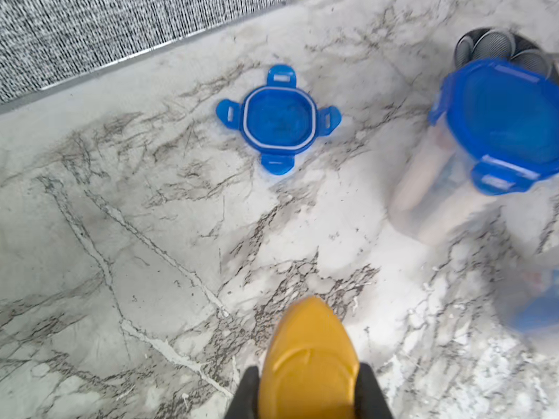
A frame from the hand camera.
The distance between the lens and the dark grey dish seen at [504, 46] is 14.2 inches.
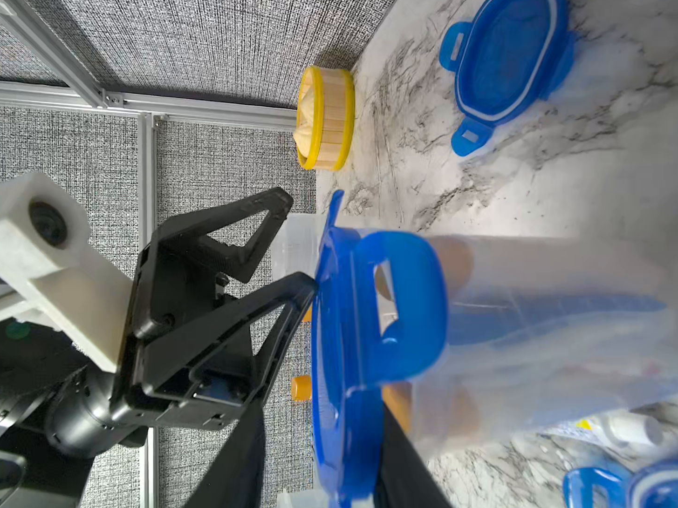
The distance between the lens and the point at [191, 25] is 18.4 inches.
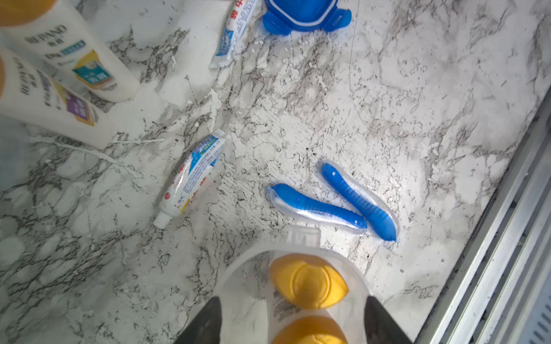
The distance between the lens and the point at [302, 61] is 10.1 inches.
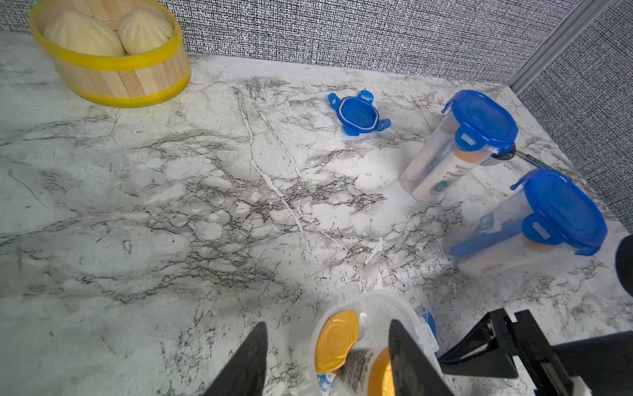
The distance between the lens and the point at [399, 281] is 11.6 inches.
